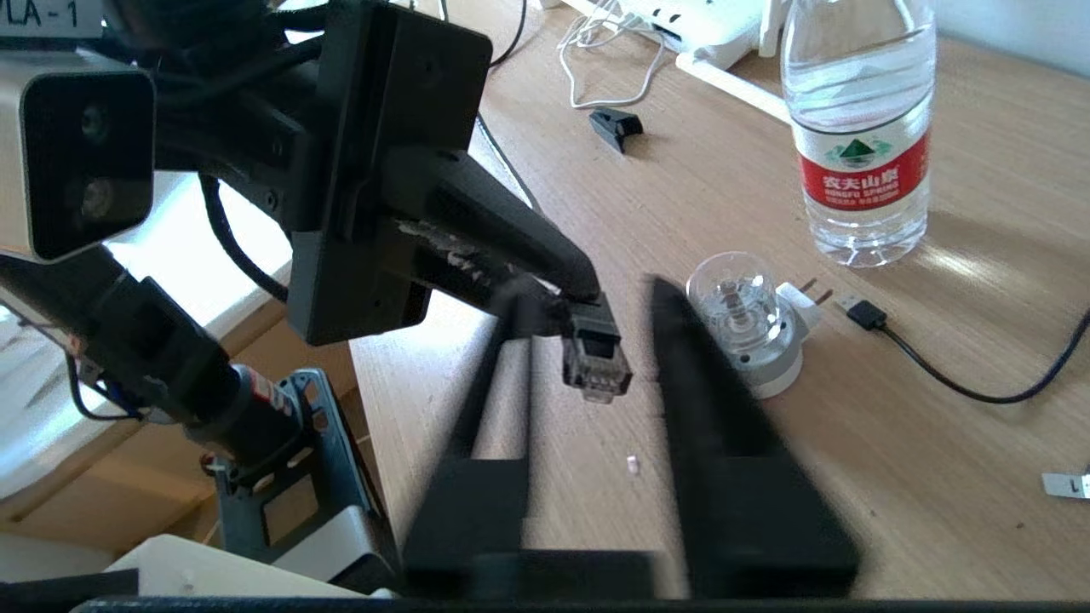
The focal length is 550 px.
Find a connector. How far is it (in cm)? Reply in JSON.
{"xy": [864, 313], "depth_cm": 32.9}
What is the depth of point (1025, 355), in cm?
28.5
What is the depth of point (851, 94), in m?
0.265
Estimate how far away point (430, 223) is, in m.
0.158
